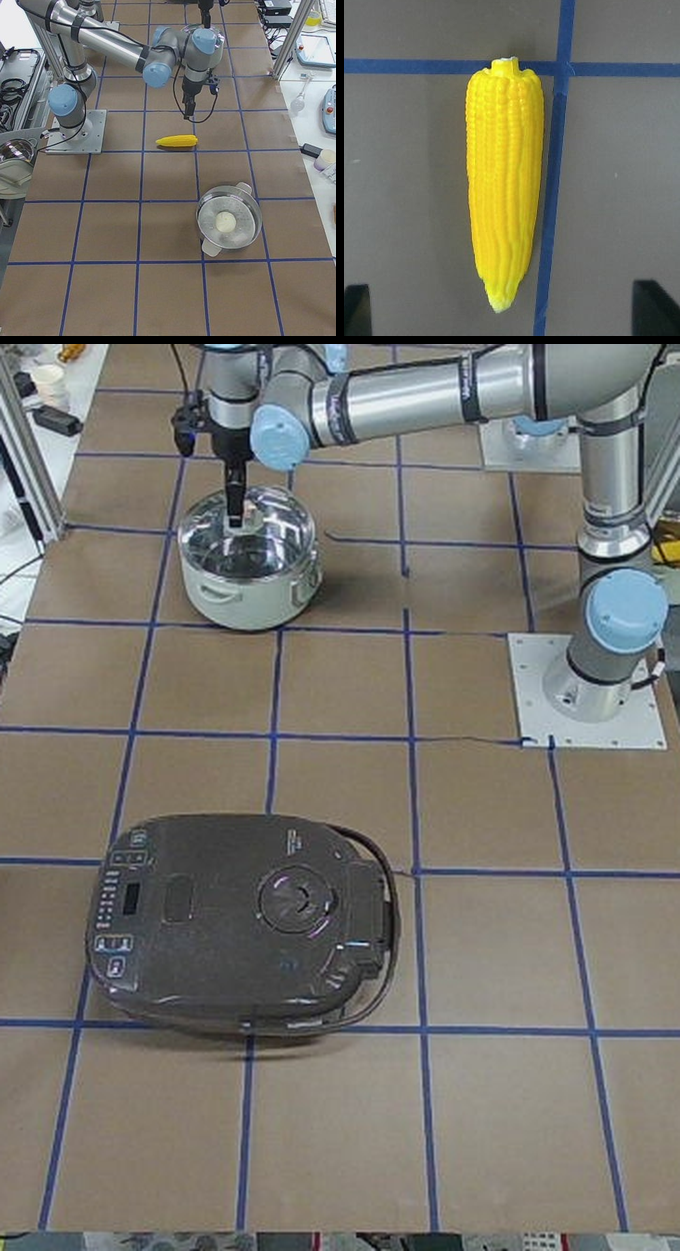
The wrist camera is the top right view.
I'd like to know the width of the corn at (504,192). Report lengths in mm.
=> 48 mm, roughly.
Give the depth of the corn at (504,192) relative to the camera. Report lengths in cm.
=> Somewhere near 27.3 cm.
